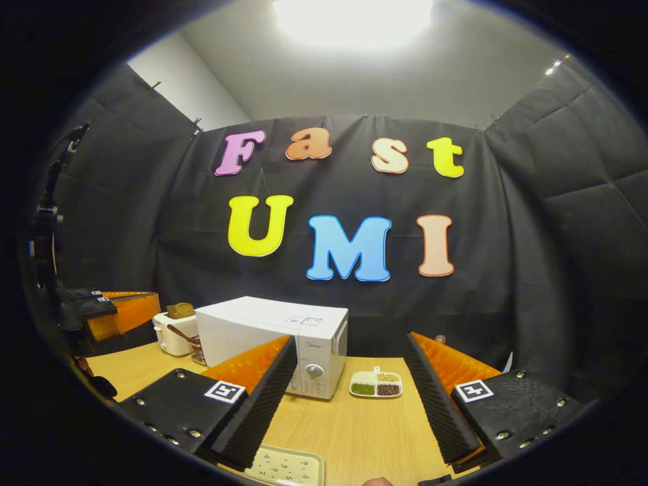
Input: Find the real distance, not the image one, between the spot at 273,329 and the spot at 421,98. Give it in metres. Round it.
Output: ~2.82 m
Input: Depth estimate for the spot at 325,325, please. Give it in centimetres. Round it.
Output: ~50 cm
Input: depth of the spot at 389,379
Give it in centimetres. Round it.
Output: ~52 cm
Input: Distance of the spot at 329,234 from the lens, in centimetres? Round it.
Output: ~91 cm
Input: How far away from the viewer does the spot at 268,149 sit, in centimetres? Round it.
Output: ~107 cm
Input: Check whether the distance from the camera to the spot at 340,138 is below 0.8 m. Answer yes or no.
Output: no
